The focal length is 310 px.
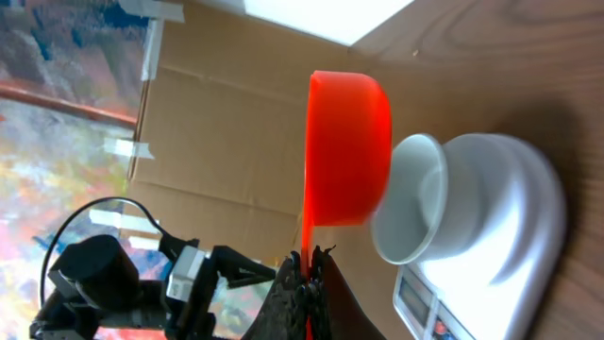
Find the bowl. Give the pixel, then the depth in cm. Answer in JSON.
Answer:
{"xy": [415, 212], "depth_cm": 32.5}

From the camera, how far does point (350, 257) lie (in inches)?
22.71

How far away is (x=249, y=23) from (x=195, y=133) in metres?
0.393

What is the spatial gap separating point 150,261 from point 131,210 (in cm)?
19.8

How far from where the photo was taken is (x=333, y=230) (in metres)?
0.713

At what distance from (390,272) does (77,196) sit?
3.475 ft

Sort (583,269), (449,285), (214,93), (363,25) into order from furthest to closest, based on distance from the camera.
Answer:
(214,93), (363,25), (449,285), (583,269)

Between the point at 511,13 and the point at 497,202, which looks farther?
the point at 511,13

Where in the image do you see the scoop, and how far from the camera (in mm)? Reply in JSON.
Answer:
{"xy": [349, 151], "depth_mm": 92}

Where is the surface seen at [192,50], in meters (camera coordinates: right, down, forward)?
(-0.334, -0.371, 0.960)

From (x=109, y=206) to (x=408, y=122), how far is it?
0.997 m

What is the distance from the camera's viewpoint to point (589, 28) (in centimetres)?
23.4

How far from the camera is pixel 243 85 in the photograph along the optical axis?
3.258ft

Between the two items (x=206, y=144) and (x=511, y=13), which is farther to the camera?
(x=206, y=144)

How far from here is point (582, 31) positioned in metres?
0.238

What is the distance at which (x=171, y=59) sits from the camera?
0.959 metres

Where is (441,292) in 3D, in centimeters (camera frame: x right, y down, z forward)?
(13.6, 11.9, 29.1)

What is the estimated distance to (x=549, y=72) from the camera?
0.843 ft

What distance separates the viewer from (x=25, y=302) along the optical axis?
1.074 metres
